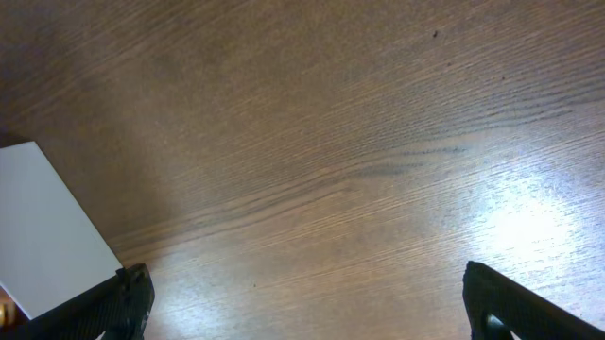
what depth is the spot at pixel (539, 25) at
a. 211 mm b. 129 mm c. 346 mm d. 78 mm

a. 211 mm

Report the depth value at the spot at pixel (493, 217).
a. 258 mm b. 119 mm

a. 258 mm

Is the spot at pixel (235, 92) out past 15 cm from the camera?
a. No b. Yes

b. Yes

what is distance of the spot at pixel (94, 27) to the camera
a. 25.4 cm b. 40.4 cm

a. 25.4 cm

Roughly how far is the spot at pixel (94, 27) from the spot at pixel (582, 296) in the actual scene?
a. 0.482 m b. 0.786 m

a. 0.482 m

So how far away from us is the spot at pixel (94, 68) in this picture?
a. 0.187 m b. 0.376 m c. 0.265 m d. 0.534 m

c. 0.265 m

